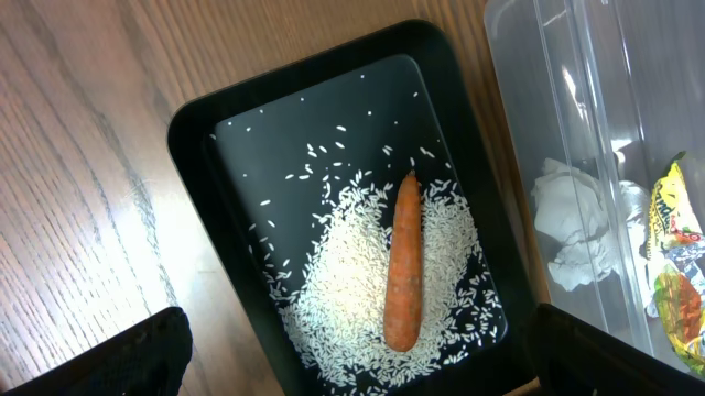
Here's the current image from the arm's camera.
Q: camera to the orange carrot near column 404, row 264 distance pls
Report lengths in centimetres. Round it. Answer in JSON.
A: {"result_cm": 26}
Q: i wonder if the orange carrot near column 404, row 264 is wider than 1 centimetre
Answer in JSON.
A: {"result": true}
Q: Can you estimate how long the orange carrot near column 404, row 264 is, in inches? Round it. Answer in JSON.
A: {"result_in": 5}
